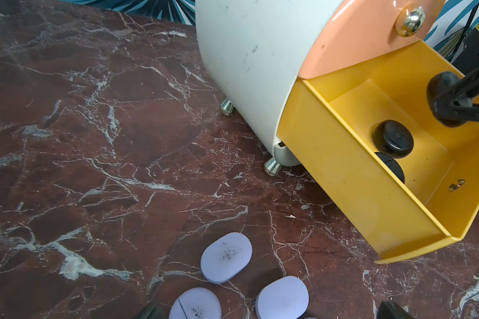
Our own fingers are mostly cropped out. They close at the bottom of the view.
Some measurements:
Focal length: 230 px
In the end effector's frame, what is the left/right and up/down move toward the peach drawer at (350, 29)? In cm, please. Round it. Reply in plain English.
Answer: The alignment correction needed for the peach drawer at (350, 29) in the end effector's frame is 6 centimeters to the right and 11 centimeters up.
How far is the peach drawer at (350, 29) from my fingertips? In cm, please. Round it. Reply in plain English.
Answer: Measured at the fingertips, my distance to the peach drawer at (350, 29) is 19 centimeters.
